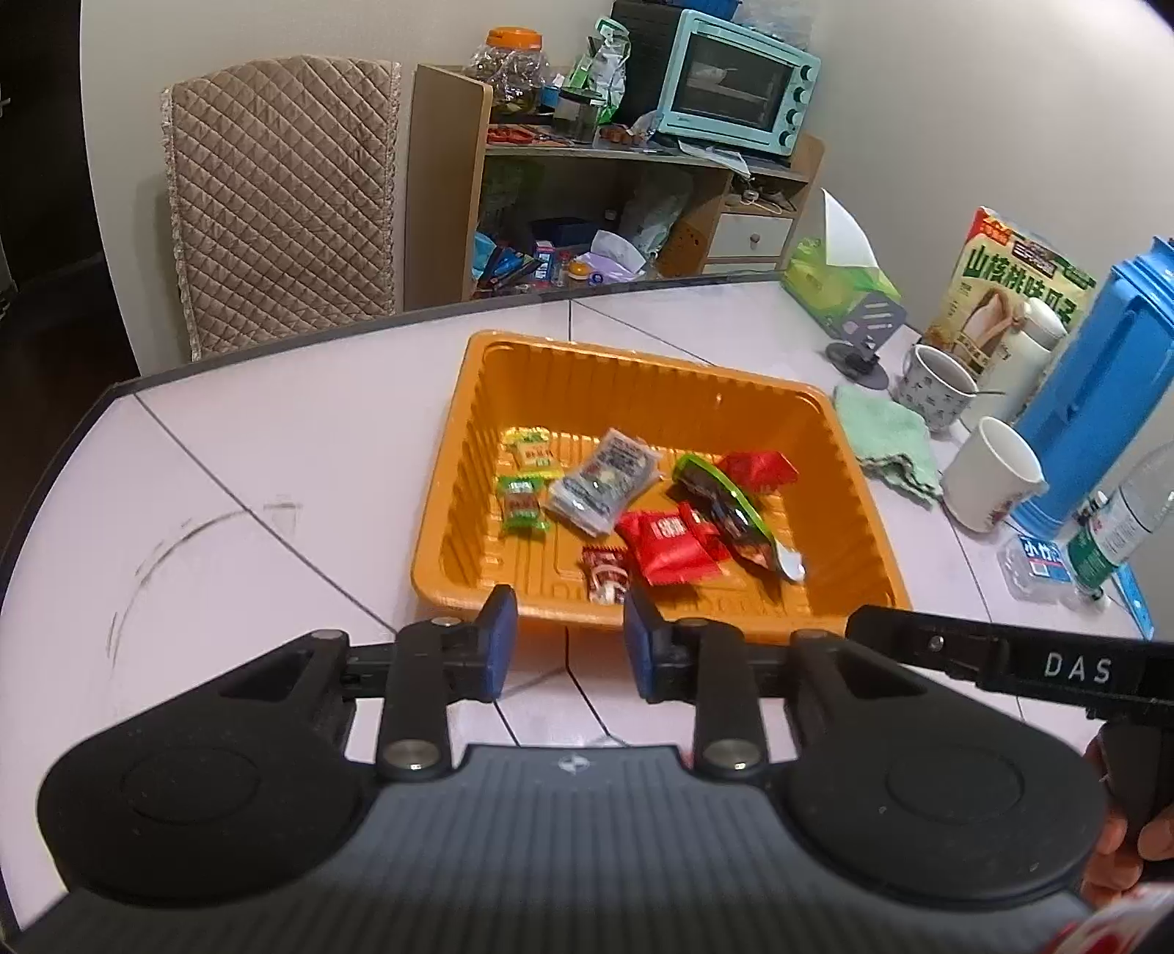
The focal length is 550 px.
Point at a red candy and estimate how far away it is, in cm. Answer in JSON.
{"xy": [666, 551], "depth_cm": 31.6}
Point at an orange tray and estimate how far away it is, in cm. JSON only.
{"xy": [577, 392], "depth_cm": 39.2}
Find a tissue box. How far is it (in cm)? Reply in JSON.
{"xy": [853, 303], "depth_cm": 58.3}
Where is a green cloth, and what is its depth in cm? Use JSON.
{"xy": [886, 435], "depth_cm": 45.8}
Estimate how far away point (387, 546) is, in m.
0.32
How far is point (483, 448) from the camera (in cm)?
34.8
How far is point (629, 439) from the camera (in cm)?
38.9
